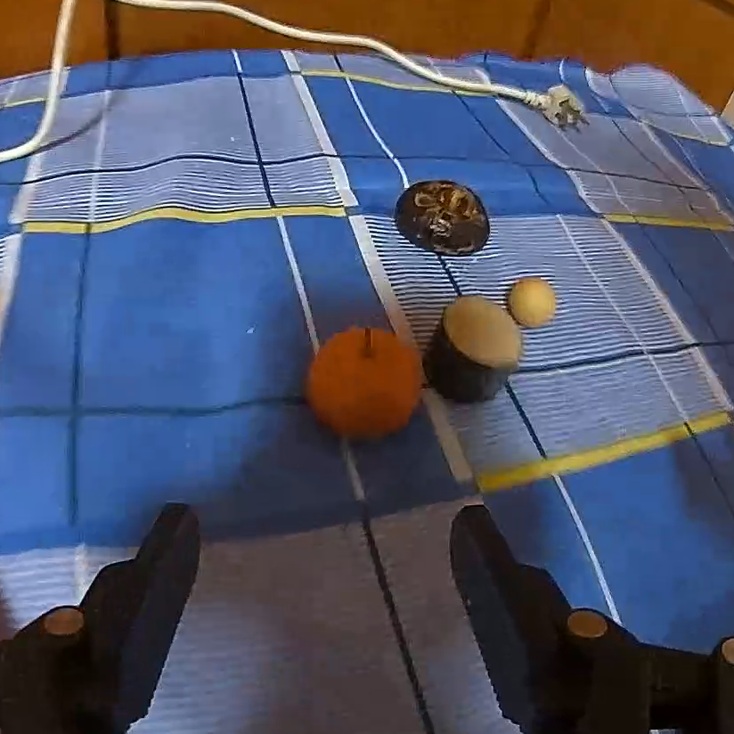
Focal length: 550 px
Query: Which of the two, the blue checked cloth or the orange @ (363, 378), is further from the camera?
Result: Depth comparison of the blue checked cloth and the orange @ (363, 378): the farther is the blue checked cloth.
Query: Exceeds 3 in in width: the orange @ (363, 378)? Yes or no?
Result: no
